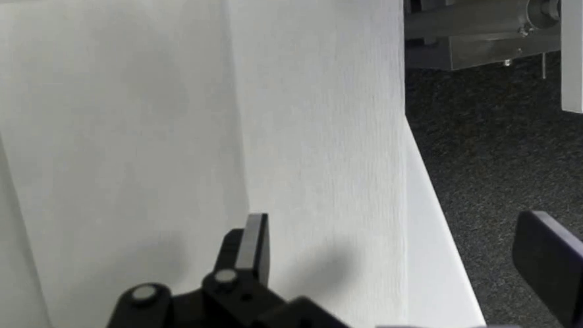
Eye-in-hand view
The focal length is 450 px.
- quick check: the surface at <53, 24> or the surface at <264, 319> closer to cam? Tell me briefly.
- The closer one is the surface at <264, 319>.
- Estimate the real-world distance between the folded white sheet near <147, 112> and the surface at <264, 319>. In inches, please. Tell me briefly.
- Roughly 4.2 inches in a straight line.
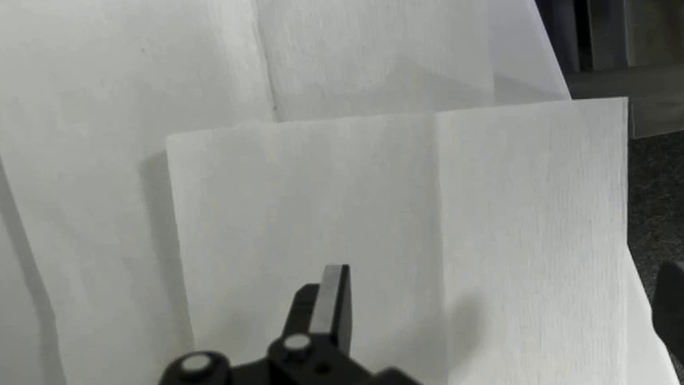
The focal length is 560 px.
- Estimate the real-world distance between the top paper sheet near <315, 199> and the surface at <221, 174>. In inches, please. Tell me briefly.
- Roughly 1.2 inches in a straight line.
